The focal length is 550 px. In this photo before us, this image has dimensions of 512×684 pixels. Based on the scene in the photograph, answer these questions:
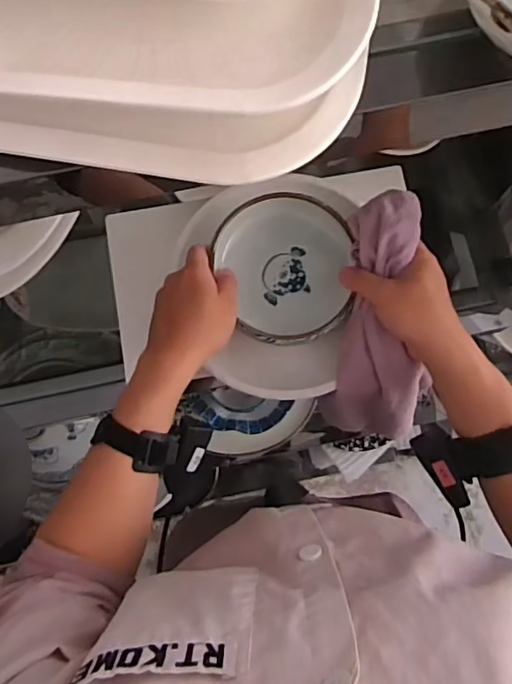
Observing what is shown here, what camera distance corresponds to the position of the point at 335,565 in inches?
13.63

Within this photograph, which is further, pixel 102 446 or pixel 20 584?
pixel 102 446

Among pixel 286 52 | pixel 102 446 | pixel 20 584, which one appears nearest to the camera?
pixel 286 52

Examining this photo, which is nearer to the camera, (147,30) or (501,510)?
(147,30)

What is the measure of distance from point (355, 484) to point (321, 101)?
139.9 cm

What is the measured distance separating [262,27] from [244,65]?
2.4 centimetres

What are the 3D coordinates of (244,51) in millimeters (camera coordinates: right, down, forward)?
(-6, -145, 273)

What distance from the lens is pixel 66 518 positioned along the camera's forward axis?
45.2 centimetres

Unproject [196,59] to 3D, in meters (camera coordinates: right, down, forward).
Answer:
(-0.030, -0.140, 0.272)

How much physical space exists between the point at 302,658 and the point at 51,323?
842mm

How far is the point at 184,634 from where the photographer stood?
11.34 inches

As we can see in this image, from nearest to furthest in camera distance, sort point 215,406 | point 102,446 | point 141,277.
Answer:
point 102,446
point 141,277
point 215,406

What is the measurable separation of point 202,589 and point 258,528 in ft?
0.31

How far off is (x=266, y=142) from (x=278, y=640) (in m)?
0.25

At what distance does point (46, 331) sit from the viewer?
964mm

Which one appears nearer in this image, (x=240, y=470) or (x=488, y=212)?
(x=488, y=212)

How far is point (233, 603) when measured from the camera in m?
0.31

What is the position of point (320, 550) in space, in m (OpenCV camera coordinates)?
(0.043, 0.138, 0.363)

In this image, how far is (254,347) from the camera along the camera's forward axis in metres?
0.55

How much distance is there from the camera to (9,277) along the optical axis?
62.4cm

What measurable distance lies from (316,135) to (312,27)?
51mm

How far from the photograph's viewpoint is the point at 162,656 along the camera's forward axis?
0.27m

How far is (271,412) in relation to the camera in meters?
0.90
